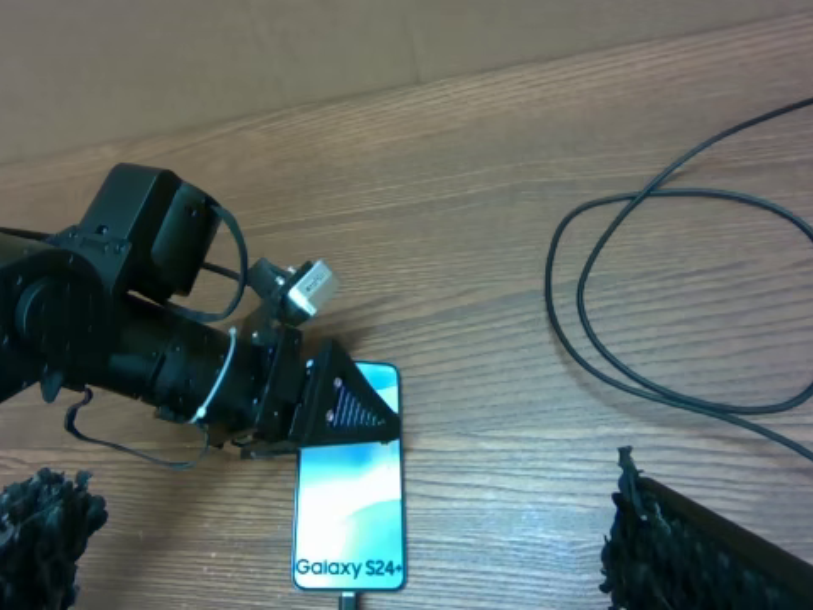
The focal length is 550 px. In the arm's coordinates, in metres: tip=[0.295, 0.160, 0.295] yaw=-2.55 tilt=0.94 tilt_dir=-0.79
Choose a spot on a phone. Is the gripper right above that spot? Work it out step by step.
Phone: at (349, 558)
Where the gripper would land: (472, 570)
Offset right in the image: about -0.082 m
Offset up in the image: about 0.008 m
Image right, in the arm's axes = (cos(yaw), sin(yaw)) = (cos(-2.55), sin(-2.55)) = (-0.830, -0.558)
Image up, in the arm's axes = (-sin(yaw), cos(yaw)) = (0.558, -0.830)
Move = offset right * image right + offset up * image up = -0.082 * (-0.830, -0.558) + 0.008 * (0.558, -0.830) = (0.073, 0.039) m
Target = tip + move = (0.295, 0.160) + (0.073, 0.039) = (0.368, 0.199) m
Length of the move = sqrt(0.073^2 + 0.039^2) = 0.083 m
Lined up (within 0.02 m)? 0.083 >= 0.02, so no
